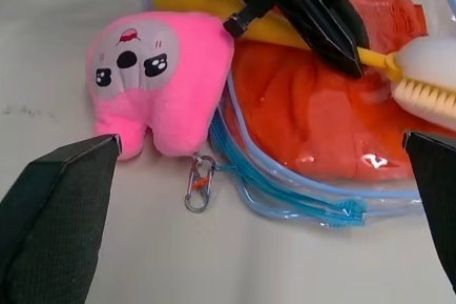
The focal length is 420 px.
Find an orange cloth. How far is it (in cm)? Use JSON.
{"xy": [329, 125], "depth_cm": 24.8}
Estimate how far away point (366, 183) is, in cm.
24.0
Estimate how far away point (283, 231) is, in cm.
22.7
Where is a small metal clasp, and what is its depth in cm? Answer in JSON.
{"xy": [198, 183], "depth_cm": 24.2}
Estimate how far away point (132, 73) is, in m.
0.234
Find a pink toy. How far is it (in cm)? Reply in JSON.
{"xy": [159, 65], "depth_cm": 22.9}
